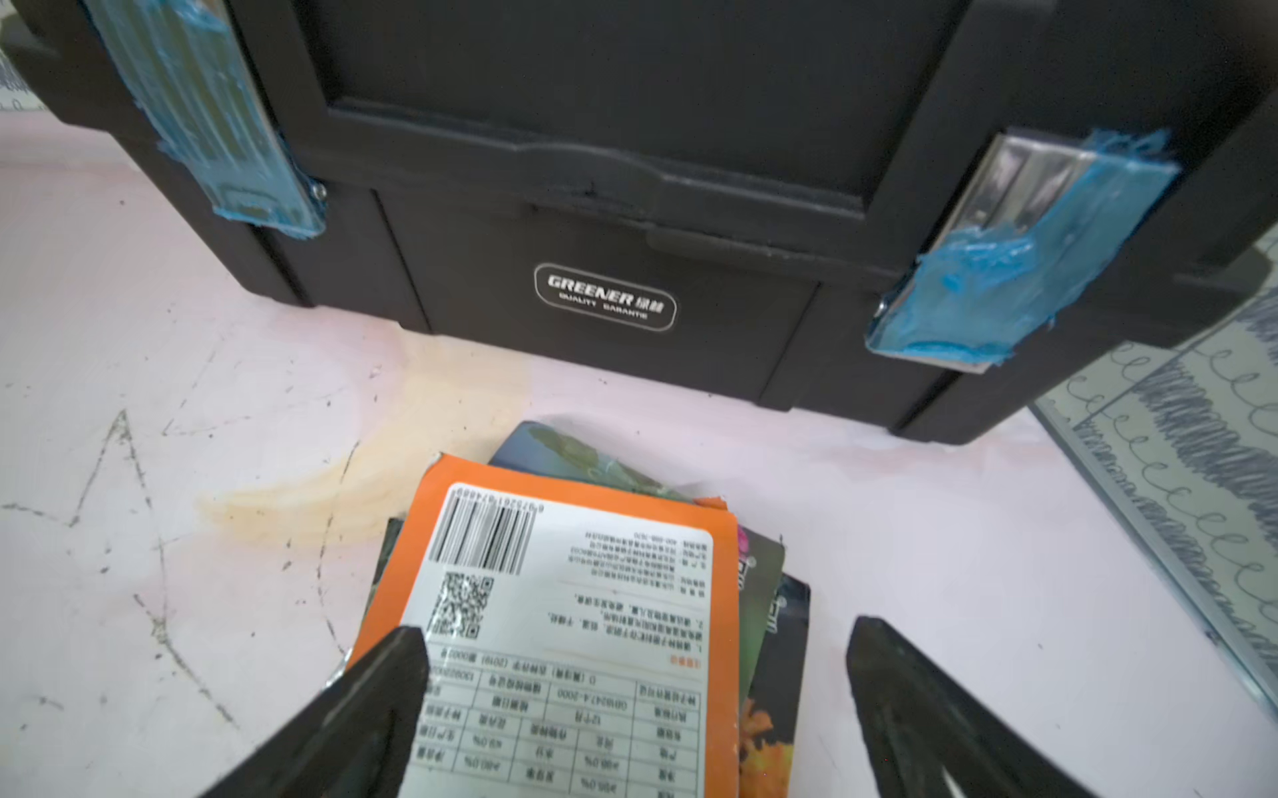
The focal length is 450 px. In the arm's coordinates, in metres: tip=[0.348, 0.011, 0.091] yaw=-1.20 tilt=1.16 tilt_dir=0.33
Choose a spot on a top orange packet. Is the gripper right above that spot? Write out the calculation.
Top orange packet: at (566, 588)
Going straight down, the gripper lands at: (620, 686)
Gap right in the picture: about -0.018 m
Gap up in the picture: about 0.025 m
Picture right, in the arm's axes = (cos(yaw), sin(yaw)) = (cos(-1.20), sin(-1.20)) = (0.362, -0.932)
Picture up, in the arm's axes = (-sin(yaw), cos(yaw)) = (0.932, 0.362)
Move = gap right * picture right + gap up * picture up = -0.018 * (0.362, -0.932) + 0.025 * (0.932, 0.362) = (0.017, 0.026) m
Goal = tip + move = (0.348, 0.011) + (0.017, 0.026) = (0.365, 0.037) m
Distance to move = sqrt(0.017^2 + 0.026^2) = 0.031 m
Lined up (within 0.02 m)? 0.031 >= 0.02, so no
